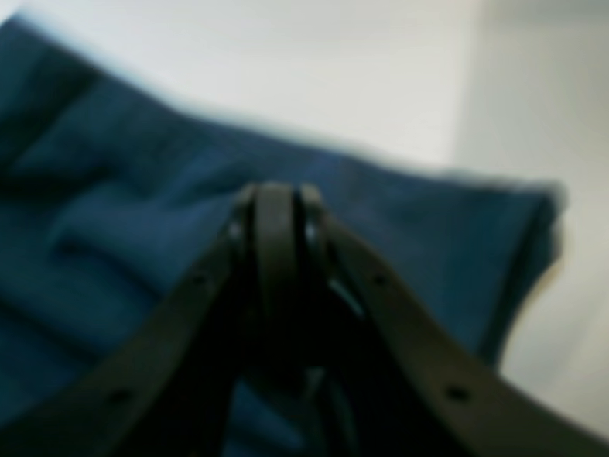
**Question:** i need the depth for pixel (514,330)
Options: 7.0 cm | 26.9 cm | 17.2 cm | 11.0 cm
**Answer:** 17.2 cm

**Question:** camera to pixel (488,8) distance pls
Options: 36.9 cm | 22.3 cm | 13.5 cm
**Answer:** 22.3 cm

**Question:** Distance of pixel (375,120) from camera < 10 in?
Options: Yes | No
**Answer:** Yes

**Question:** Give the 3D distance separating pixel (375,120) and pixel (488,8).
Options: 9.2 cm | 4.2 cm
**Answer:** 9.2 cm

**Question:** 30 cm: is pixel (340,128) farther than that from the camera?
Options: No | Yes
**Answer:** No

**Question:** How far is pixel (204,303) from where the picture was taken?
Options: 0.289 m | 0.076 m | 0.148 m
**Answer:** 0.076 m

